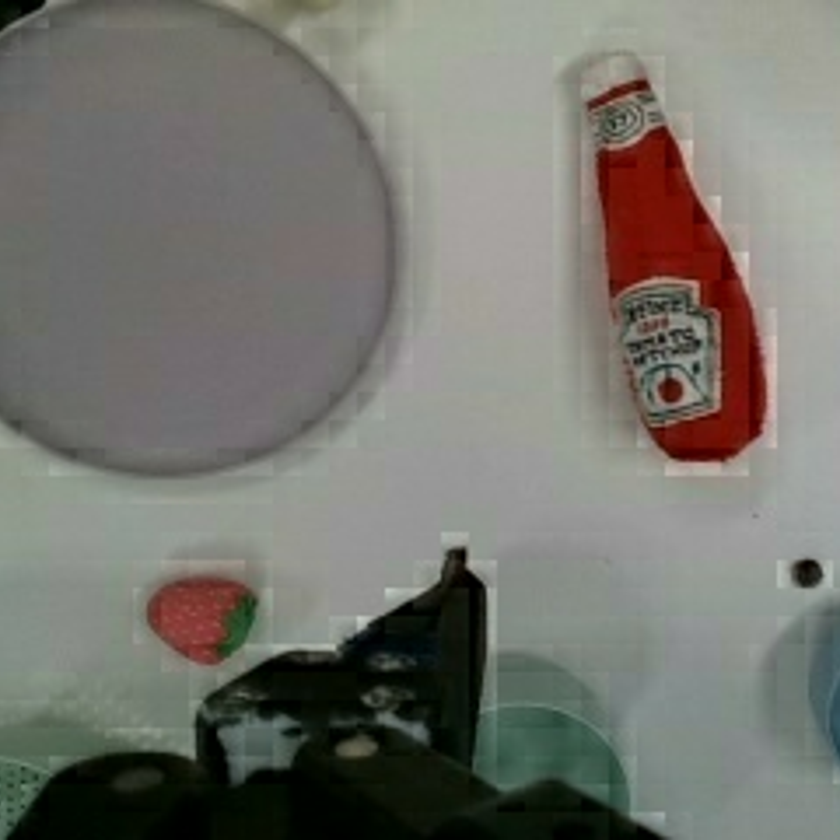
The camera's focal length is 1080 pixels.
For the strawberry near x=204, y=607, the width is 4 centimeters.
